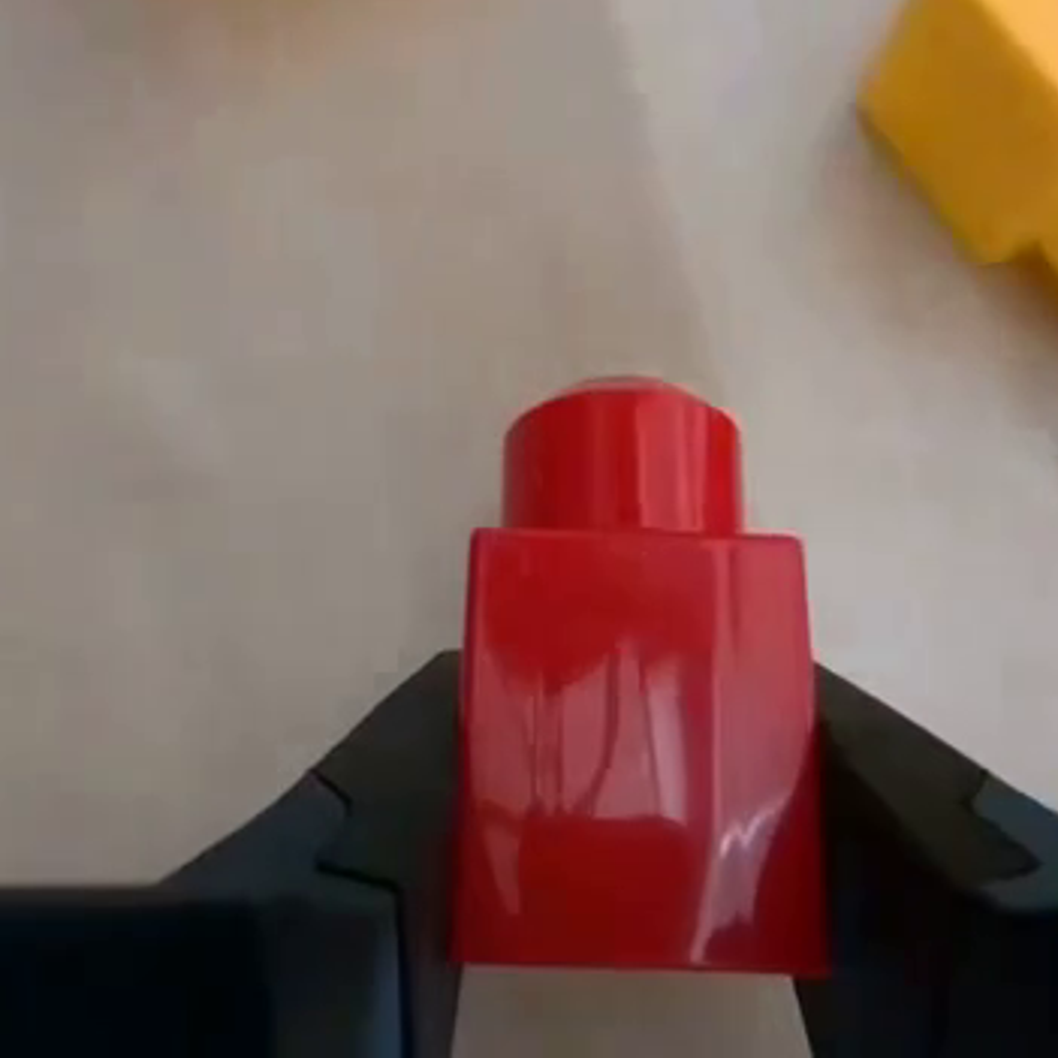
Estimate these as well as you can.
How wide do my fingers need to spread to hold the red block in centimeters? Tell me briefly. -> Approximately 3.0 cm.
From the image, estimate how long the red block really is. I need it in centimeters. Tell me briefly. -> Estimated 5.2 cm.
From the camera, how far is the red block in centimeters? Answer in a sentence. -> It's roughly 8.2 cm from the lens.
